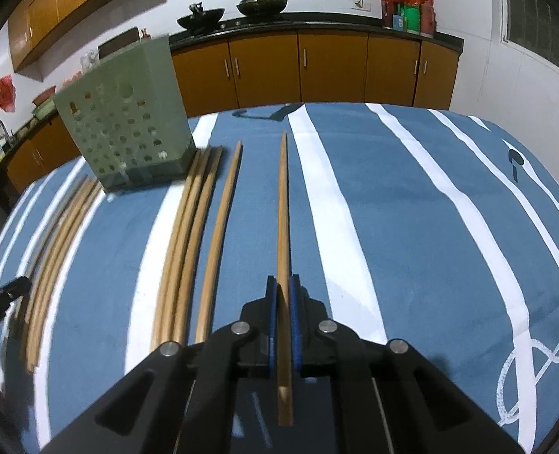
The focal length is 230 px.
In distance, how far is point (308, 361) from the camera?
0.204ft

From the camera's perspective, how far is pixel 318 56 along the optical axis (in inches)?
40.75

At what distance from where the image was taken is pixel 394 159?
0.216 metres

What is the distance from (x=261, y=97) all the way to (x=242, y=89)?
128mm

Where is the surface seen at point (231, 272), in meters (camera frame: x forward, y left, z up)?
(0.145, 0.031, -0.029)

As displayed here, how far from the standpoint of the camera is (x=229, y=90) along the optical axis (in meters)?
1.162

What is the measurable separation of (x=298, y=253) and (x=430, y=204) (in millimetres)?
126

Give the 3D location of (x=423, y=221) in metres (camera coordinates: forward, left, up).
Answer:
(0.158, -0.115, 0.004)

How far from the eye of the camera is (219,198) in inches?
7.55

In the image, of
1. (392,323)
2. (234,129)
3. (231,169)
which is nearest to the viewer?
(392,323)

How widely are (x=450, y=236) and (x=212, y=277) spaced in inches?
7.11

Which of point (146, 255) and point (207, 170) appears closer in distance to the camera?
point (146, 255)

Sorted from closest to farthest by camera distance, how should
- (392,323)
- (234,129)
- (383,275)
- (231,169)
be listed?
(392,323)
(383,275)
(231,169)
(234,129)

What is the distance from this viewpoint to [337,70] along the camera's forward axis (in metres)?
1.105

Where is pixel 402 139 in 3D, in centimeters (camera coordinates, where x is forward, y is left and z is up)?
(24.4, -15.4, 11.1)

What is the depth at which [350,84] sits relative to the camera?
46.07 inches

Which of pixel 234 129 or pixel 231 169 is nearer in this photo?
pixel 231 169

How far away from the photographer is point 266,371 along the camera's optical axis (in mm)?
60

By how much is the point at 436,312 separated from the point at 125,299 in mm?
210

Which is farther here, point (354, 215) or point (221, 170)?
point (221, 170)

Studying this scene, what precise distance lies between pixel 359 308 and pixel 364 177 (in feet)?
0.402

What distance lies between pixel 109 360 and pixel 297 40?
4.651ft

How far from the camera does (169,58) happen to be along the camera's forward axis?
0.495 ft
